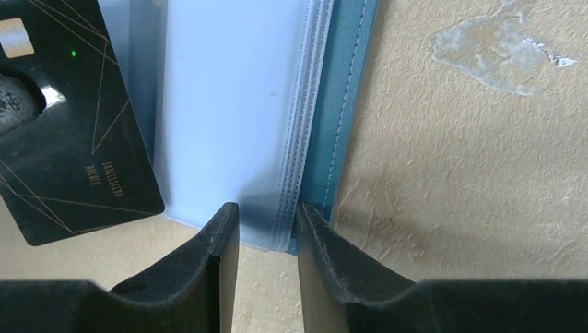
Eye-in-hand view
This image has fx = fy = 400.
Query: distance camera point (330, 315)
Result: Point (330, 315) sits about 6.7 cm away.
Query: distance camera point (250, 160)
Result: Point (250, 160) sits about 15.0 cm away.
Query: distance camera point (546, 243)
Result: Point (546, 243) sits about 13.1 cm away.
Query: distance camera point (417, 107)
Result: Point (417, 107) sits about 13.2 cm away.
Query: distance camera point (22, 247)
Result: Point (22, 247) sits about 22.7 cm away.
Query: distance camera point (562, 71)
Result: Point (562, 71) sits about 11.6 cm away.
